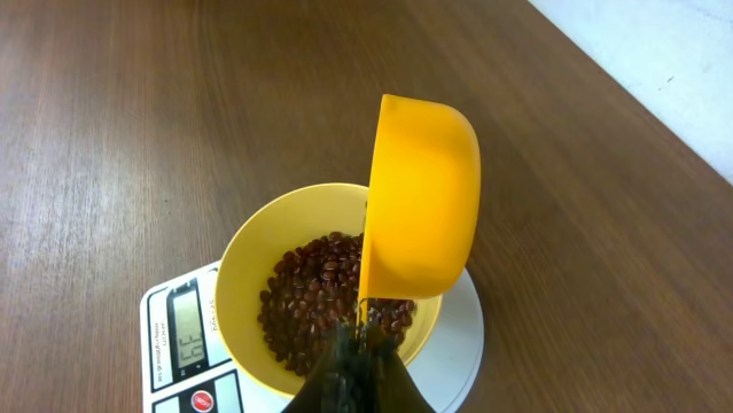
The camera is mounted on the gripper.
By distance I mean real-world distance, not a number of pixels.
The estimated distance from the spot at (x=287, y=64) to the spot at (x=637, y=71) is 36.8 cm.
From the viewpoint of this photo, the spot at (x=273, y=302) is 22.6 cm away.
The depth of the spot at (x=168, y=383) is 23.2 cm.
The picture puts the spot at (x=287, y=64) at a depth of 43.0 cm.
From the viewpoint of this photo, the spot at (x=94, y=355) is 25.9 cm away.
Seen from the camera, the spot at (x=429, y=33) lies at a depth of 45.3 cm.
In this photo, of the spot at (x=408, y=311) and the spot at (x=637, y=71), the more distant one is the spot at (x=637, y=71).
